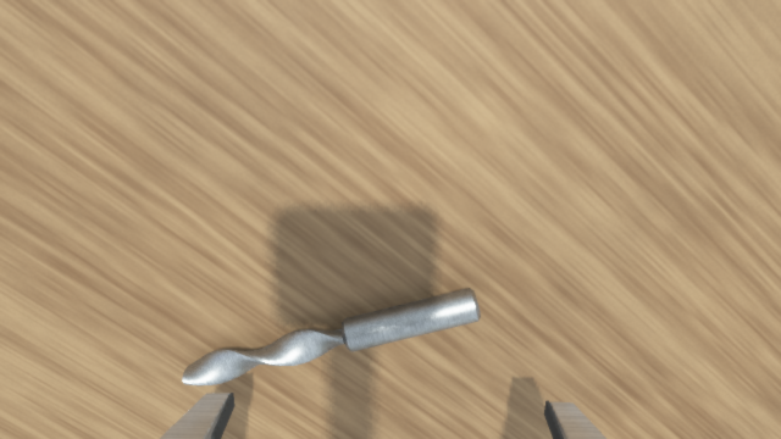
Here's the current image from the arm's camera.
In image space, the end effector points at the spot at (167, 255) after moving up.
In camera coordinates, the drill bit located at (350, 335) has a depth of 163mm.
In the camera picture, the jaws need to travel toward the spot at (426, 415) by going down.
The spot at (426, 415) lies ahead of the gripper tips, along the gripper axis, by 31mm.
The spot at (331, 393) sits 40mm from the gripper's fingertips.
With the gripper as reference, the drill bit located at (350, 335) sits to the left.
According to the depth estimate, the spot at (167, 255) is 162mm from the camera.
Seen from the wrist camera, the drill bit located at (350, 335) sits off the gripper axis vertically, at 9mm up.
